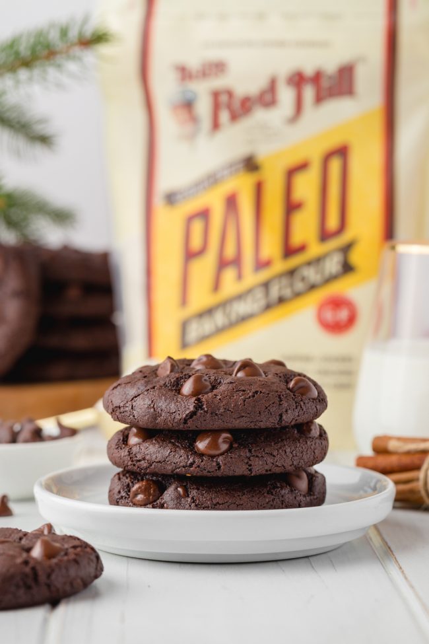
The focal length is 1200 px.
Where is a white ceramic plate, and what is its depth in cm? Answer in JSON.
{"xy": [214, 527], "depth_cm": 45.5}
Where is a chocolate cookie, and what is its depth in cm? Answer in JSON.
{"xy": [214, 396], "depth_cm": 47.5}
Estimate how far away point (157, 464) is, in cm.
48.5
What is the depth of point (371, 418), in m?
0.662
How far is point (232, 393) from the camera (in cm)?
47.6
